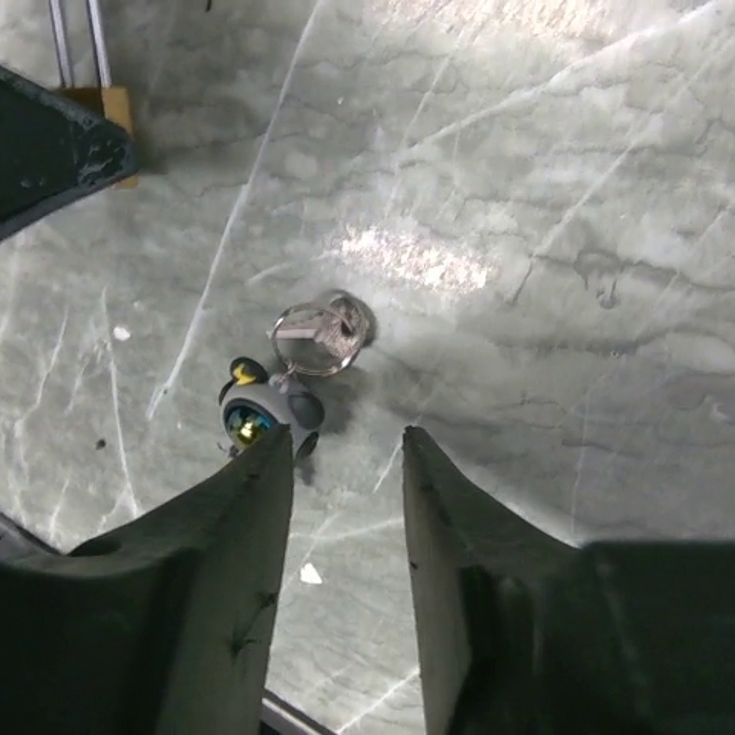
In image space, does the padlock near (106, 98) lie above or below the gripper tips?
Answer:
above
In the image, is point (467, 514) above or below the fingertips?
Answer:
below
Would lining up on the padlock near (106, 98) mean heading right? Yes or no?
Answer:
no
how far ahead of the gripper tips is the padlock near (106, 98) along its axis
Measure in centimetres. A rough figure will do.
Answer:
7
